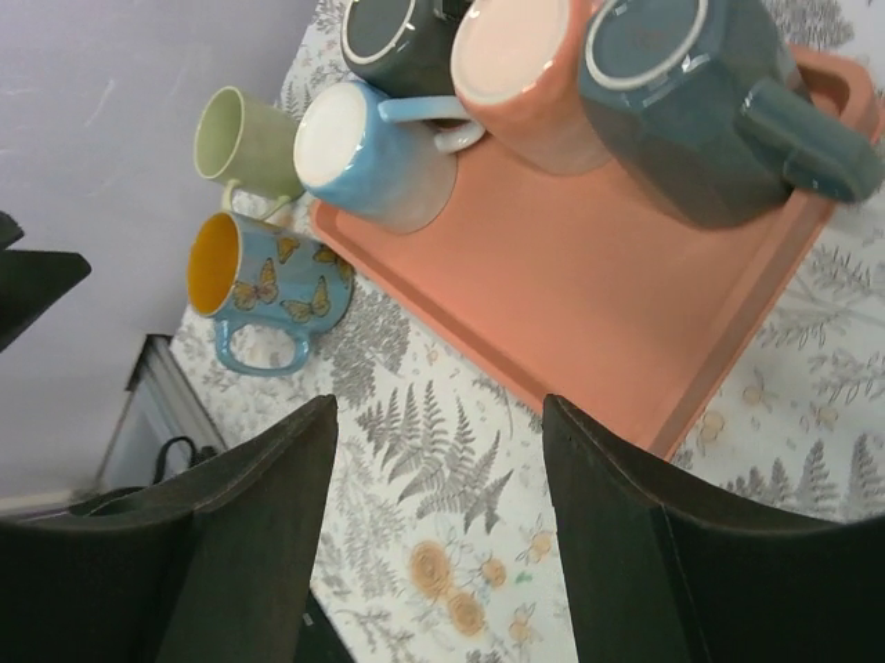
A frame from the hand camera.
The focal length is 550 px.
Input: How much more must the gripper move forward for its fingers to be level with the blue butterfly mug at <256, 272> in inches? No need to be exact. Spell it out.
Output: nine inches
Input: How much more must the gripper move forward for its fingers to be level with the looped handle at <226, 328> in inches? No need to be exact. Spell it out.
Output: eight inches
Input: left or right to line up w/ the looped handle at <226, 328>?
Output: left
